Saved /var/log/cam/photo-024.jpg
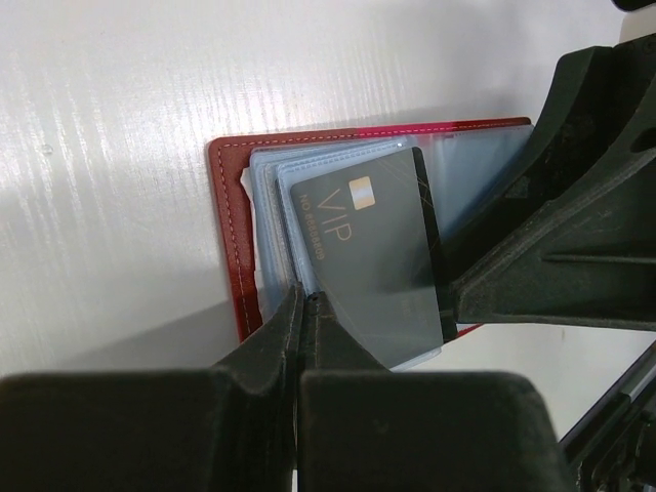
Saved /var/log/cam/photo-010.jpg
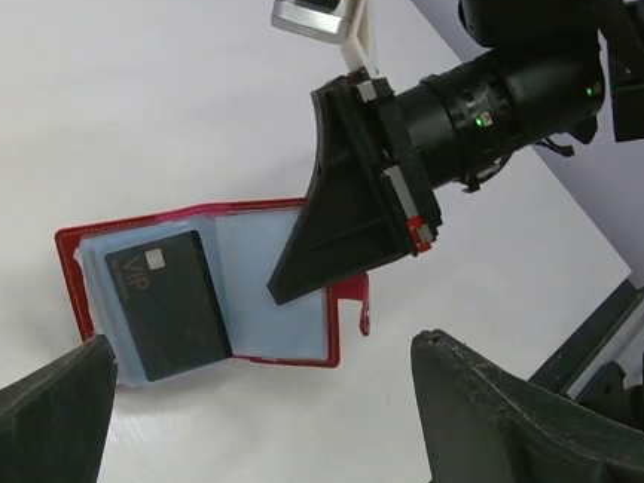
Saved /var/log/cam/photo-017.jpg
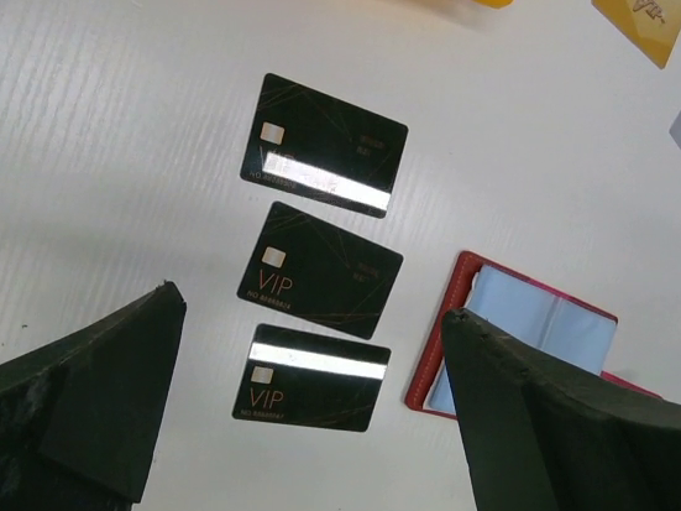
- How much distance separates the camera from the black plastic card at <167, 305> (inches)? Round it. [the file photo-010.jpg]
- 13 inches
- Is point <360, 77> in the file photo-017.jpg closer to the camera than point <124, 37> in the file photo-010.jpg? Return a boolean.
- true
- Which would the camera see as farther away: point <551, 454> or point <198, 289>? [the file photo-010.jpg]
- point <198, 289>
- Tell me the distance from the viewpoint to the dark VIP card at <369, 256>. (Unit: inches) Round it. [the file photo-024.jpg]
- 6 inches
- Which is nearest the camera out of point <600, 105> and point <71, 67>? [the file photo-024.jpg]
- point <71, 67>
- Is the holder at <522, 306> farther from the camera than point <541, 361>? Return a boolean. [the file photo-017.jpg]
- true
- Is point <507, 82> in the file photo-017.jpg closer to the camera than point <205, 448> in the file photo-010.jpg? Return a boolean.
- true
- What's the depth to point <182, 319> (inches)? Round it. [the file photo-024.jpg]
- 5 inches
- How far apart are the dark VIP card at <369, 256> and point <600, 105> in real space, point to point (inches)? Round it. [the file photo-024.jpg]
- 5 inches
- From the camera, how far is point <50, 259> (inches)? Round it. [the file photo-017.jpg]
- 8 inches
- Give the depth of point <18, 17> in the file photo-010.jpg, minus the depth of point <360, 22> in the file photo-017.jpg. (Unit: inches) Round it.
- 9 inches
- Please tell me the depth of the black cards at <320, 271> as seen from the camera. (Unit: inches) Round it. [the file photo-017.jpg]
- 10 inches
